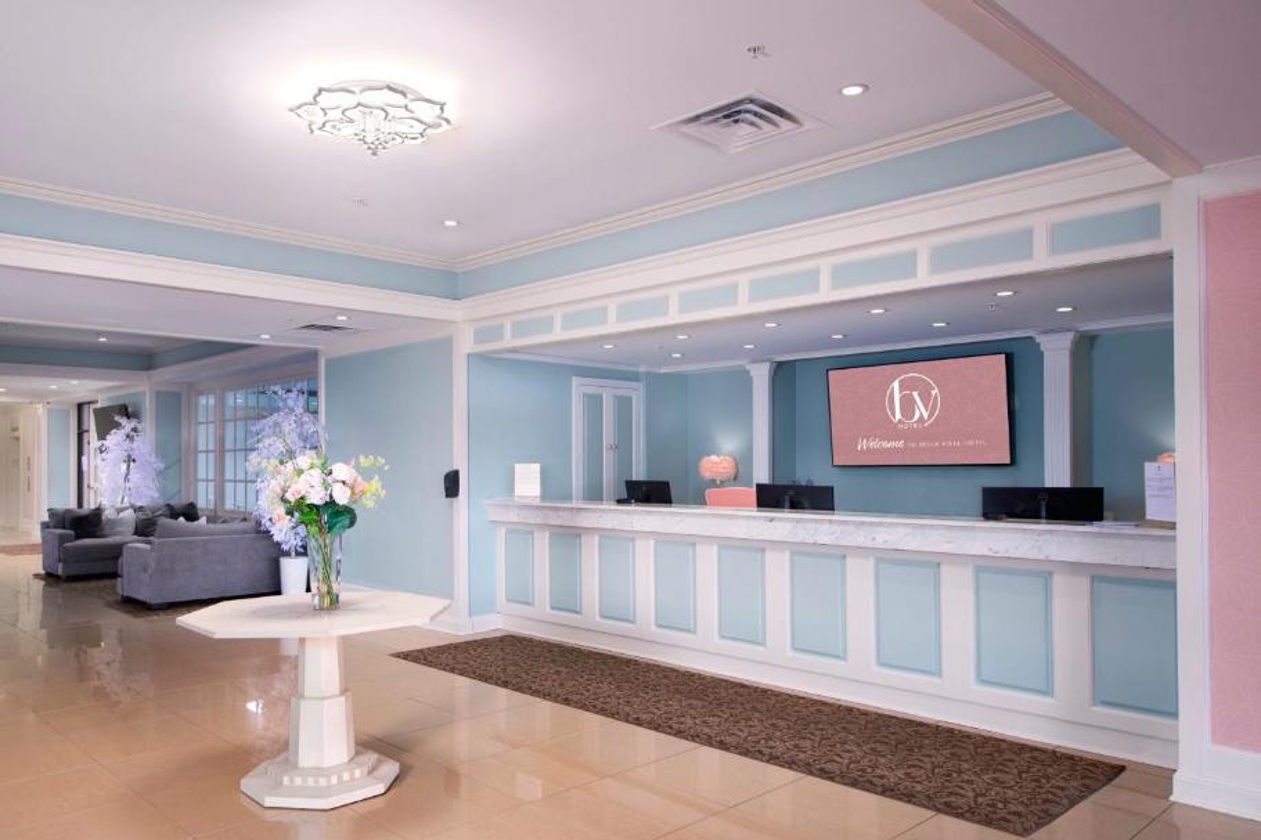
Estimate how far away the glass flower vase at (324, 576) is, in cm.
377.0
